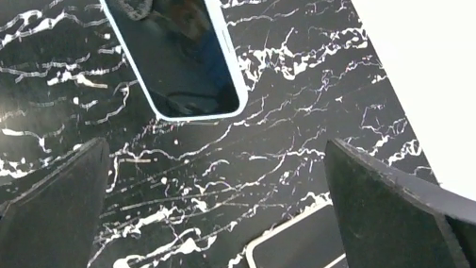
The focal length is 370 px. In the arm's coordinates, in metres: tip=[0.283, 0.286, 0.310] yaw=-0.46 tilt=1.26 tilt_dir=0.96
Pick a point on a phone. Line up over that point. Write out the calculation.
Phone: at (293, 254)
Spot straight below the gripper: (107, 202)
Offset right in the picture ~ 0.234 m
Offset up in the picture ~ -0.058 m
Picture right, in the arm's axes = (cos(yaw), sin(yaw)) = (cos(-0.46), sin(-0.46)) = (0.896, -0.444)
Picture up, in the arm's axes = (-sin(yaw), cos(yaw)) = (0.444, 0.896)
Move = offset right * picture right + offset up * picture up = 0.234 * (0.896, -0.444) + (-0.058) * (0.444, 0.896) = (0.184, -0.156) m
New position = tip + move = (0.283, 0.286) + (0.184, -0.156) = (0.467, 0.130) m
Distance to move = sqrt(0.184**2 + (-0.156)**2) = 0.241 m
Lined up before moving (within 0.02 m)? 0.241 >= 0.02, so no
